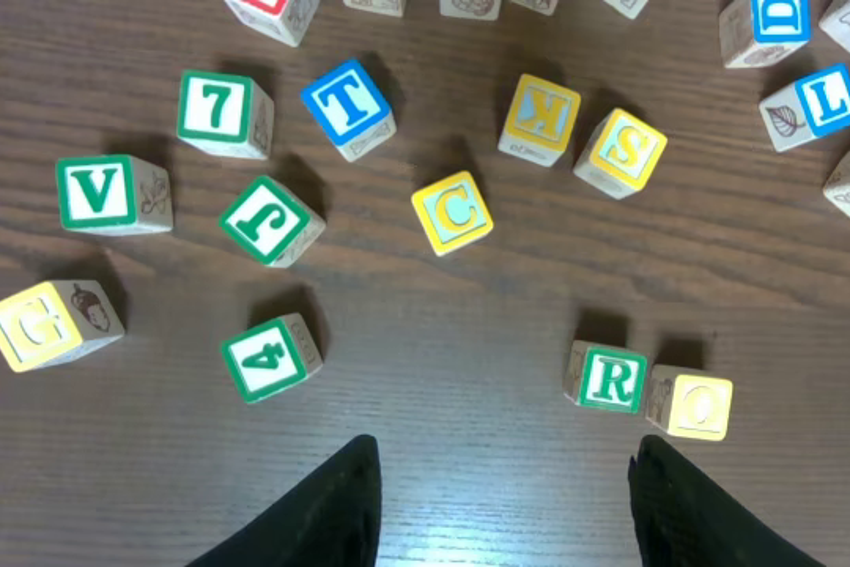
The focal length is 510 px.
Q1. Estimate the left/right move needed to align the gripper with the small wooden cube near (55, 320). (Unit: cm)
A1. It's 18.8cm to the left.

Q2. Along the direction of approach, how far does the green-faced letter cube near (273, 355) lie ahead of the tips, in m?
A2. 0.117m along the approach axis.

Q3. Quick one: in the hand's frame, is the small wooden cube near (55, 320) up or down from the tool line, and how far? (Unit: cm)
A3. Move the gripper 3.6cm down.

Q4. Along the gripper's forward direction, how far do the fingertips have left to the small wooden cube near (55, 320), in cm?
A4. About 11.4cm, forward only.

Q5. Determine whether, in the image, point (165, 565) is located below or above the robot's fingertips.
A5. In the image, point (165, 565) is below the robot's fingertips.

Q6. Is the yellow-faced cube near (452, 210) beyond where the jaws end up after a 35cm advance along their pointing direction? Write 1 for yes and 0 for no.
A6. 0

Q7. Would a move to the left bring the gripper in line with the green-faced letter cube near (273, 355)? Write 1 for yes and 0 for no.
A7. 1

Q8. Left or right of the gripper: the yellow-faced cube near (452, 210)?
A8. Left, I think.

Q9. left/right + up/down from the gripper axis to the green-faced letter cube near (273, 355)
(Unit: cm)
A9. It's 10.0cm to the left and 5.4cm down.

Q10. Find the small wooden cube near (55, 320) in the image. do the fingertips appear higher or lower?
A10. In the image, the fingertips appear lower than the small wooden cube near (55, 320).

